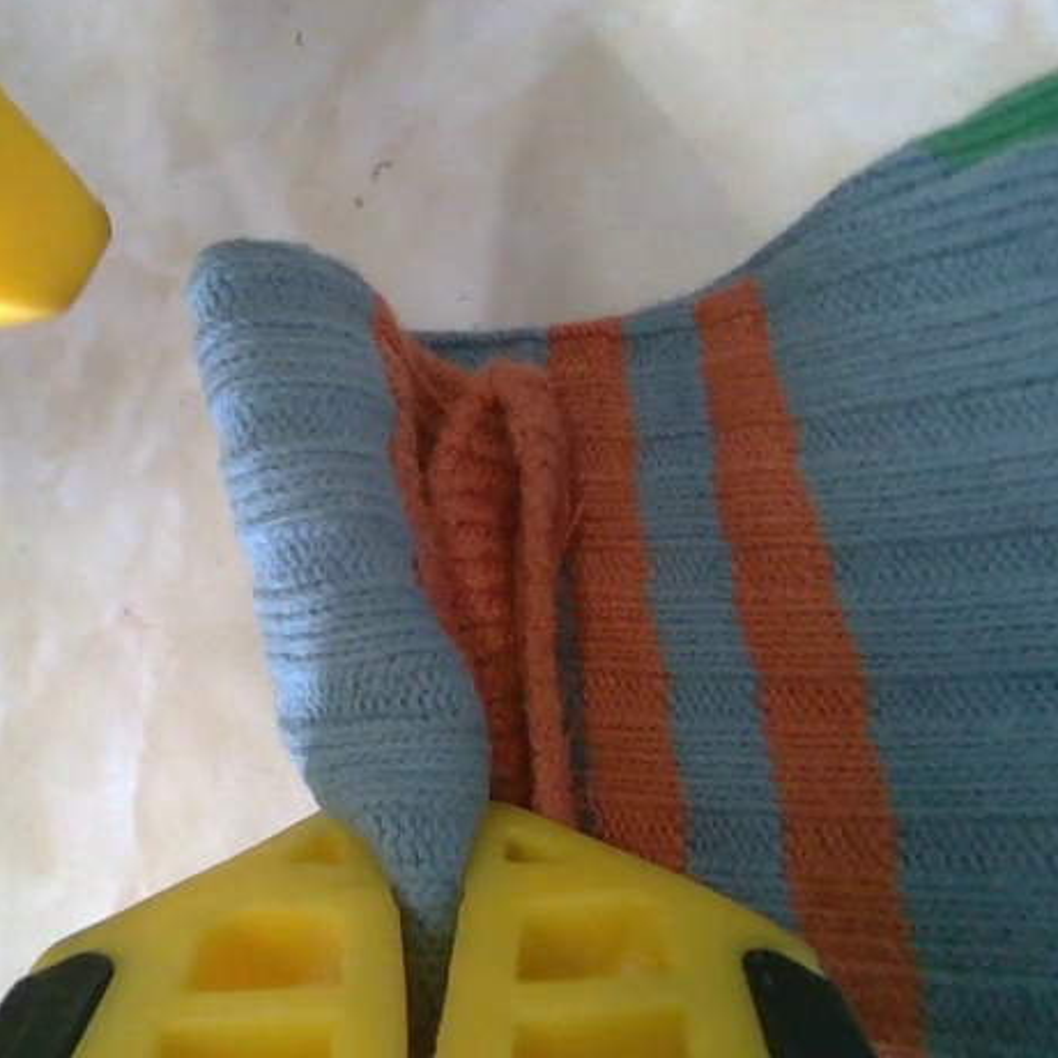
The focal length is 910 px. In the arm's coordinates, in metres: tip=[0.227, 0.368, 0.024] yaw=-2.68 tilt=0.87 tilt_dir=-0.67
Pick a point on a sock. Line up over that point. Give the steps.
Sock: at (746, 573)
Going straight down, the gripper lands at: (466, 851)
Error right in the image ≈ 0.036 m
Error up in the image ≈ 0.028 m
Image right, in the arm's axes = (cos(yaw), sin(yaw)) = (cos(-2.68), sin(-2.68)) = (-0.895, -0.445)
Image up, in the arm's axes = (-sin(yaw), cos(yaw)) = (0.445, -0.895)
Move = error right * image right + error up * image up = 0.036 * (-0.895, -0.445) + 0.028 * (0.445, -0.895) = (-0.020, -0.041) m
Goal = tip + move = (0.227, 0.368) + (-0.020, -0.041) = (0.207, 0.327) m
Distance to move = sqrt((-0.020)^2 + (-0.041)^2) = 0.046 m
Lined up to begin with (within 0.02 m)? 0.046 >= 0.02, so no
